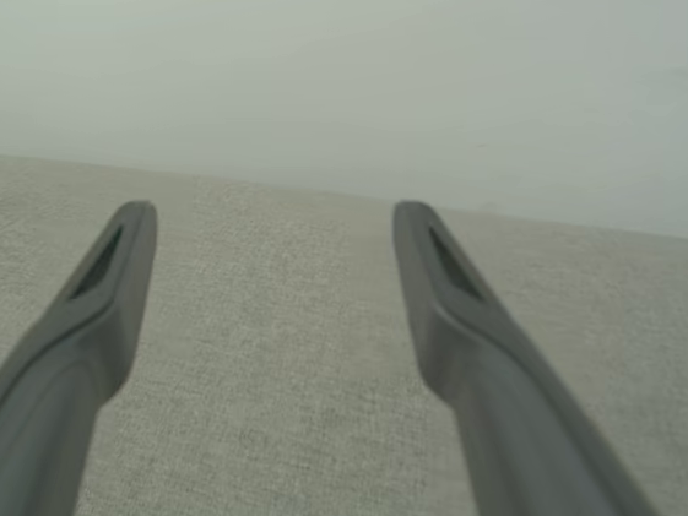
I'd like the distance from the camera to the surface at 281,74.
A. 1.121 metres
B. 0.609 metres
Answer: B
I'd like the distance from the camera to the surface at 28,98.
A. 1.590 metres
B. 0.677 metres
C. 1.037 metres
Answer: B
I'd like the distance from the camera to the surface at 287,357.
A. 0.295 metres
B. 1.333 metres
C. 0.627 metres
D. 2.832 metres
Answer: A
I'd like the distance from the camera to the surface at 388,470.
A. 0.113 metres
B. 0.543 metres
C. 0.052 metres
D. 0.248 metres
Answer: D
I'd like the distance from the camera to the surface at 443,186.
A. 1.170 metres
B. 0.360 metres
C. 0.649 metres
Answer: C
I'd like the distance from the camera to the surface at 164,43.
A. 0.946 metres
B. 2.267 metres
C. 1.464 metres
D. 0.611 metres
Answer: D
